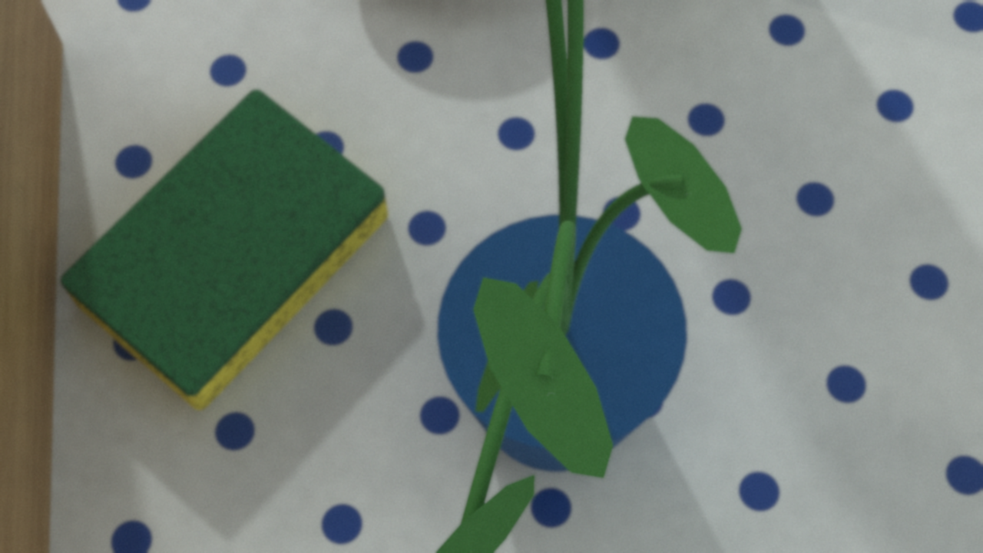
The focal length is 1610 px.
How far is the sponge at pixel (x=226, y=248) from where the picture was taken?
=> 0.612 m.
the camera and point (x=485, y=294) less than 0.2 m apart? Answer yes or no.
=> No.
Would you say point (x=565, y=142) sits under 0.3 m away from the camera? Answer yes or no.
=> No.
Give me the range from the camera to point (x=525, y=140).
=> 0.656 m.
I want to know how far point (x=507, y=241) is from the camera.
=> 0.556 m.
